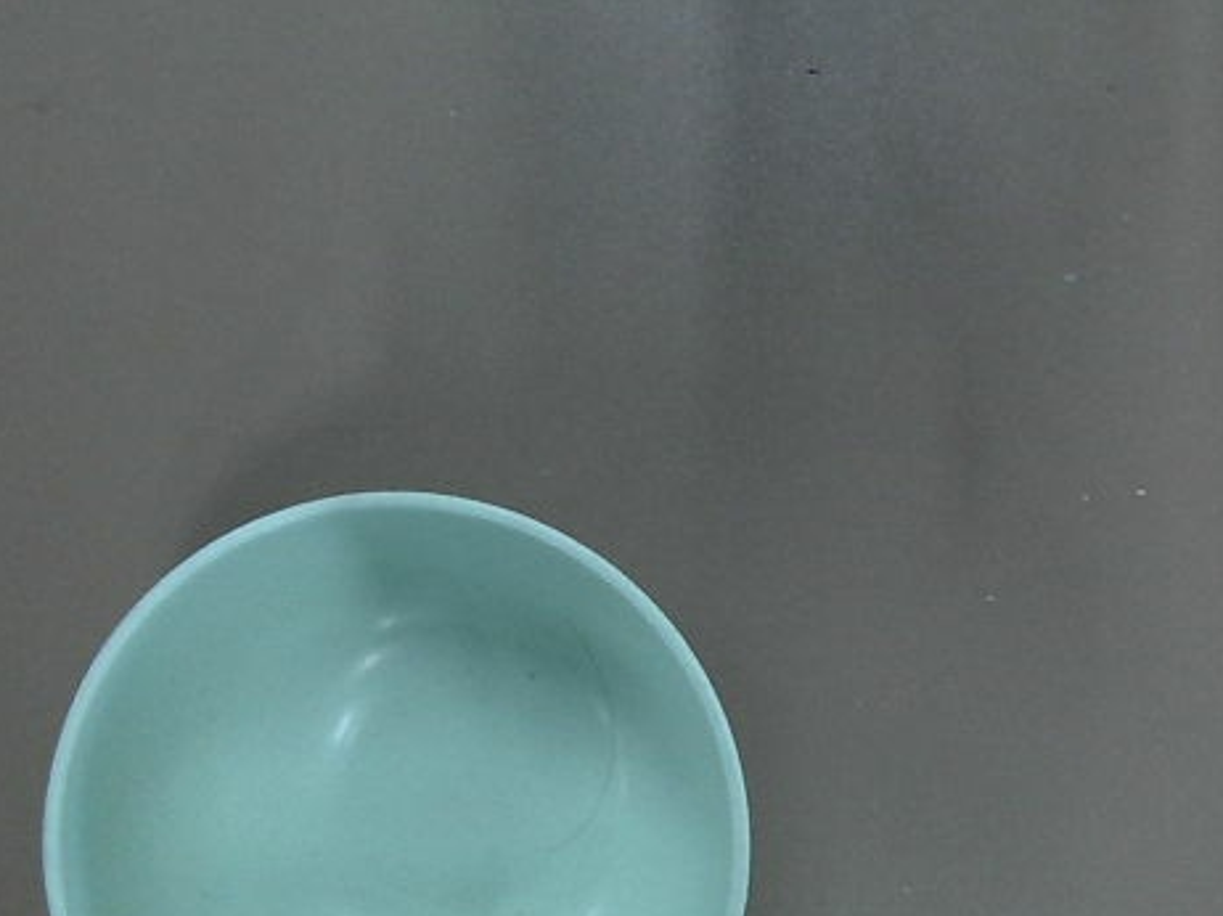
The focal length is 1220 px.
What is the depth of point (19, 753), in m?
0.289
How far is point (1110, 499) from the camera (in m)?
0.288
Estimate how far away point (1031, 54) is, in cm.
28.9
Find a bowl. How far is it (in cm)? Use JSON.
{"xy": [395, 795], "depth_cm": 28.4}
